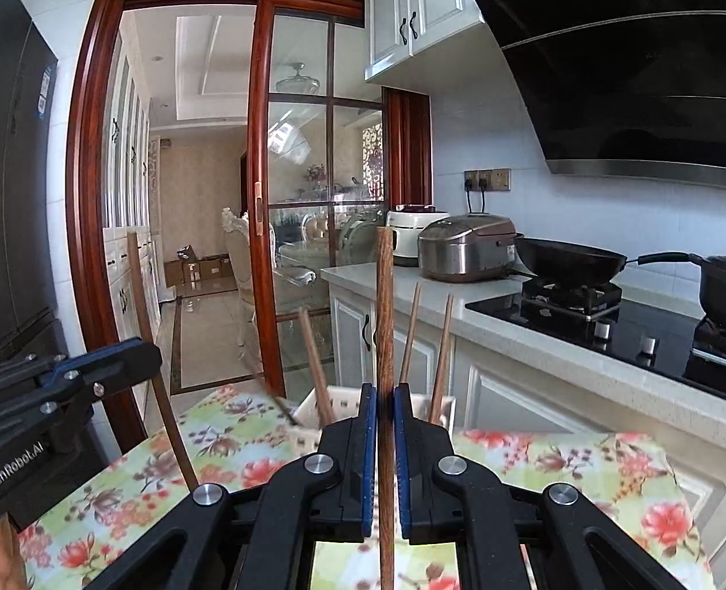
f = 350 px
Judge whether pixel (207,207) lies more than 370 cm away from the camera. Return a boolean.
True
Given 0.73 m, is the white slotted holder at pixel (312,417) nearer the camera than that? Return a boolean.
True
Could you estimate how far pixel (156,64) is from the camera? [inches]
It's about 86.6 in away.
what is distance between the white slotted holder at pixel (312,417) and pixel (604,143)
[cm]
98.4 cm
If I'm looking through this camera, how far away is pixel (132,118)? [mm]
About 1989 mm from the camera.
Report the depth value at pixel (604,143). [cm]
74.8 cm.
